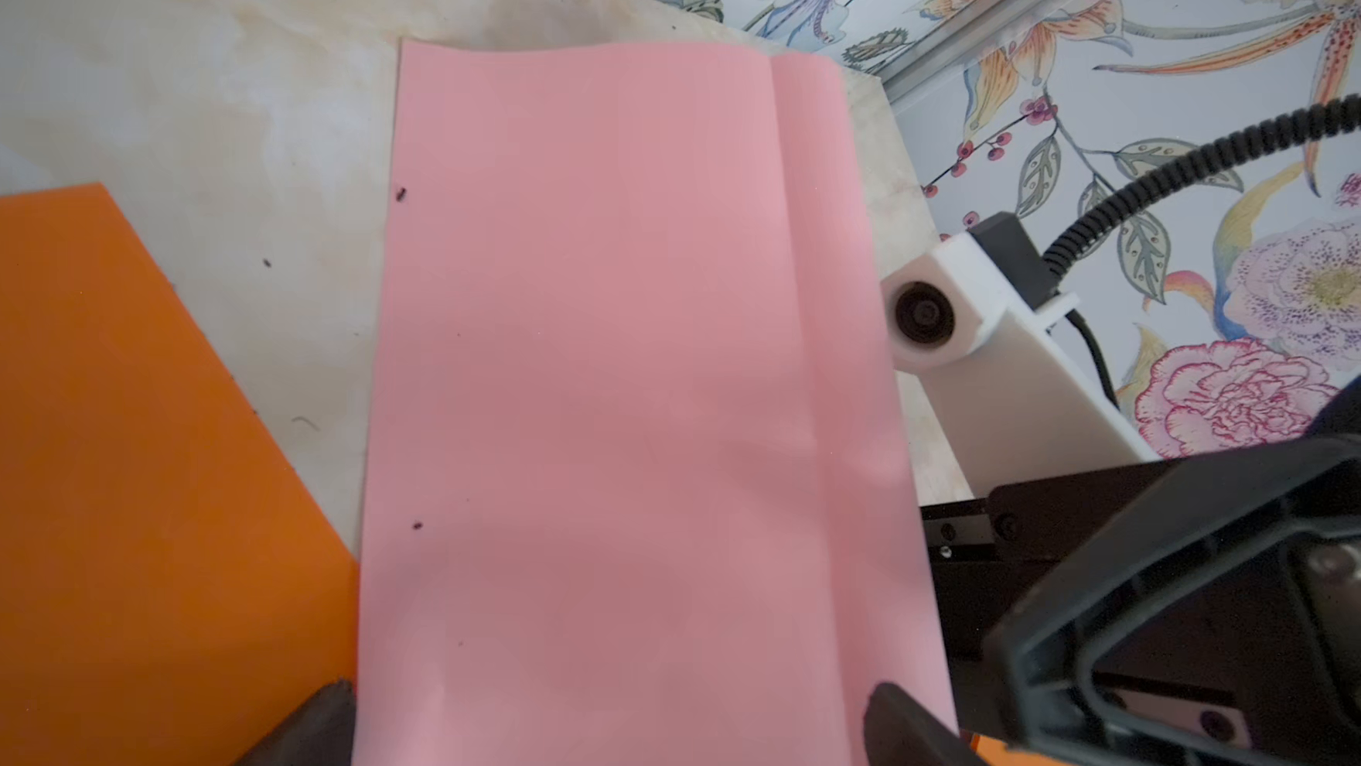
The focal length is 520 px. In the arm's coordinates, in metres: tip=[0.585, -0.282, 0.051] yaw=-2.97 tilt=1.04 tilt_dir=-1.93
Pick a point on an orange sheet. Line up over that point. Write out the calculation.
Orange sheet: at (116, 596)
Spot straight below the gripper: (521, 702)
Gap right in the picture ≈ -0.074 m
Gap up in the picture ≈ 0.019 m
Picture right, in the arm's axes = (cos(yaw), sin(yaw)) = (cos(-2.97), sin(-2.97)) = (-0.985, -0.171)
Picture up, in the arm's axes = (-sin(yaw), cos(yaw)) = (0.171, -0.985)
Move = gap right × picture right + gap up × picture up = -0.074 × (-0.985, -0.171) + 0.019 × (0.171, -0.985) = (0.076, -0.006) m
Target = tip + move = (0.585, -0.282) + (0.076, -0.006) = (0.661, -0.288) m
Distance to move = √(0.076² + (-0.006)²) = 0.076 m
Lined up already (within 0.02 m)? 0.076 ≥ 0.02, so no
